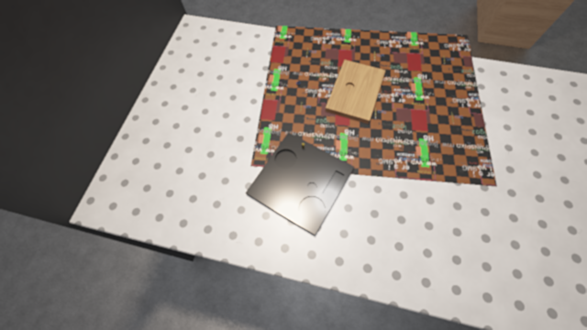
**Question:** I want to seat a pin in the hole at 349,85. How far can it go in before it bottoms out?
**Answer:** 8 mm.

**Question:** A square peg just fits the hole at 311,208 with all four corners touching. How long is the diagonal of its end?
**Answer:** 53 mm.

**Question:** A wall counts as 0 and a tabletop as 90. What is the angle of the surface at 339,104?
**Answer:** 90°.

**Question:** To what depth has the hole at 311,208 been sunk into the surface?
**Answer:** 5 mm.

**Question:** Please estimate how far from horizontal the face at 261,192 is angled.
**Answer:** 0°.

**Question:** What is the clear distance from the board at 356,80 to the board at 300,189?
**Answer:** 98 mm.

